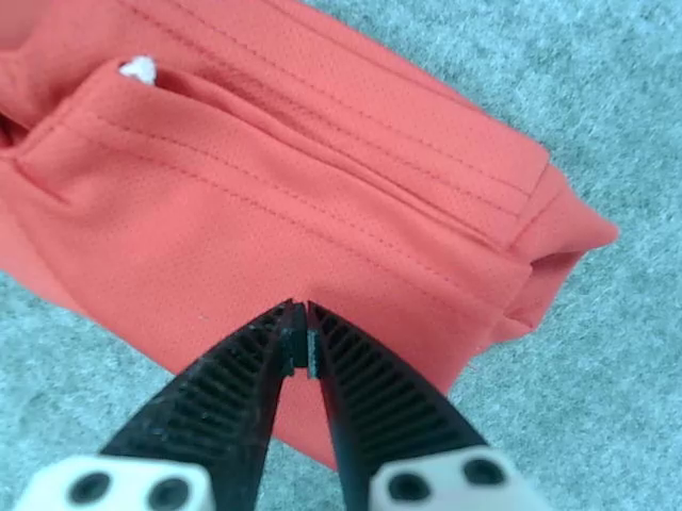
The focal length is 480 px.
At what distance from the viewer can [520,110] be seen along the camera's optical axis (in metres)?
0.150

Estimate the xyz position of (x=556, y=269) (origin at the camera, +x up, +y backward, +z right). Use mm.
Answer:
(-6, -151, 69)

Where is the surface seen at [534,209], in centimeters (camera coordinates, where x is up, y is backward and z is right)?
(1.2, -14.0, 5.8)

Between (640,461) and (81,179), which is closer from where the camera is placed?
(81,179)

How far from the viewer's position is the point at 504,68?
147 millimetres

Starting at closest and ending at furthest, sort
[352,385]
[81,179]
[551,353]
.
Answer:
[352,385], [81,179], [551,353]

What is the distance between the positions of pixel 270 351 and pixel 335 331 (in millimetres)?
17

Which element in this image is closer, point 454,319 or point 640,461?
point 454,319

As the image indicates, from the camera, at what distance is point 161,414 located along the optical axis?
3.52 inches

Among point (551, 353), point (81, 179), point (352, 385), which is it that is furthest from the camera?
point (551, 353)

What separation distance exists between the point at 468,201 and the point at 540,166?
23 mm

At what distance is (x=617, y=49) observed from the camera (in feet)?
0.487

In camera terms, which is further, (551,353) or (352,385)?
(551,353)

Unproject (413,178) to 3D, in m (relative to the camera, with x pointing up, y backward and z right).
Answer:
(0.021, -0.137, 0.023)

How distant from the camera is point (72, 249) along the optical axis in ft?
0.454

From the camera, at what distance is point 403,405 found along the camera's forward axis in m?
0.093

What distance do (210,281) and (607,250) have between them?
0.132 metres

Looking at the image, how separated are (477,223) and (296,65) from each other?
0.220ft

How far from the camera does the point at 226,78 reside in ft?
0.432

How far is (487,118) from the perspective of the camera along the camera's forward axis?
138 millimetres

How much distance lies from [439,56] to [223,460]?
4.83 inches

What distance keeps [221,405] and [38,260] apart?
83 mm

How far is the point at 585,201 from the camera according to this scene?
16.0 cm
